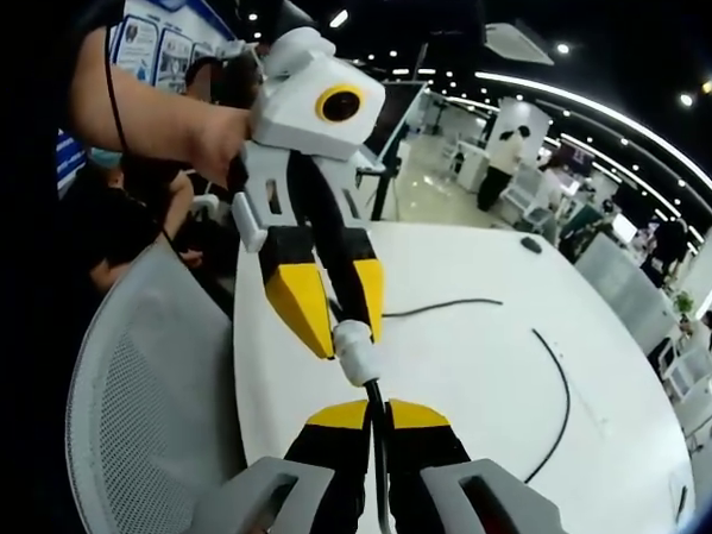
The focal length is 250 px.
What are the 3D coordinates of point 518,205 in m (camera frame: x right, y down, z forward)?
(1.971, -0.785, 2.545)

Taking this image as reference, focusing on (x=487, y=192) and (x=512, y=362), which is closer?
(x=512, y=362)

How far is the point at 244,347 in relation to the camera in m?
0.312

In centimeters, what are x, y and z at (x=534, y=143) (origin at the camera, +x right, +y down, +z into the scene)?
(404.5, -294.6, 421.1)

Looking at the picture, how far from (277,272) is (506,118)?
6536mm

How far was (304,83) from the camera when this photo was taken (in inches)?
4.03

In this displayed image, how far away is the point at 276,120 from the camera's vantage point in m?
0.113

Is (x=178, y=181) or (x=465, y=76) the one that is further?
(x=465, y=76)

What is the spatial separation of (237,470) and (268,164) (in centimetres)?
30.7

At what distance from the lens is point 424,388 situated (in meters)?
0.313

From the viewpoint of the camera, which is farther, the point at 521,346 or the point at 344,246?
the point at 521,346

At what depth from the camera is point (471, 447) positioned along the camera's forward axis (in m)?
0.242

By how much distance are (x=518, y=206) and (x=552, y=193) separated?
485 mm

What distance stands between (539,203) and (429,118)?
12.574 feet

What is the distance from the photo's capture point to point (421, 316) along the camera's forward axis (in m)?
0.423

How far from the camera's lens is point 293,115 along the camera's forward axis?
0.115 m

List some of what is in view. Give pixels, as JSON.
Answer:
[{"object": "white mesh-backed chair", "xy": [133, 448]}, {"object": "thin black cable", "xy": [376, 440]}]

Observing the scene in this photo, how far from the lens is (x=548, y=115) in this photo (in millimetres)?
3749
